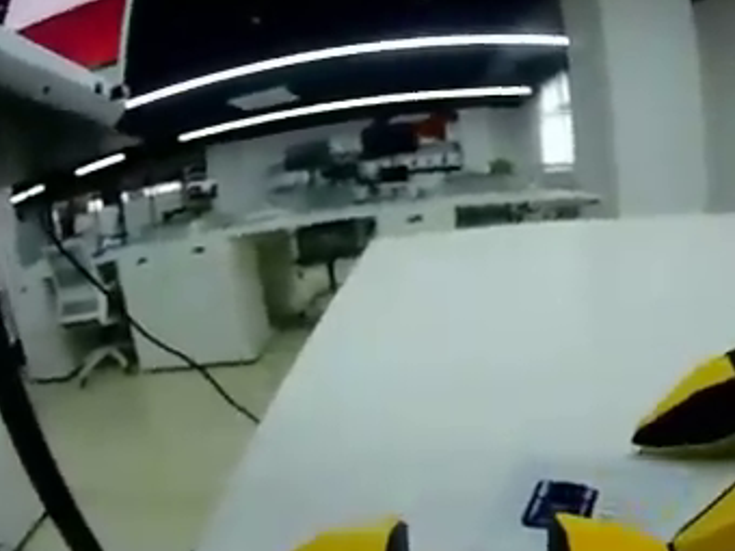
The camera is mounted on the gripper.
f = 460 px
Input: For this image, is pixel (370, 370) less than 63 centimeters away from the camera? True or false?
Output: true
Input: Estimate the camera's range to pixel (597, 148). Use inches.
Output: 101.3 inches
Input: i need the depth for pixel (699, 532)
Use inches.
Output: 3.1 inches
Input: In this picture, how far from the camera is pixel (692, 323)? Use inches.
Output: 9.8 inches
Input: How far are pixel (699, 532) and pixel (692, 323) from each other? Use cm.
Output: 21.9 centimeters
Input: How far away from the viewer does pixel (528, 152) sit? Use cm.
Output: 485.0 centimeters
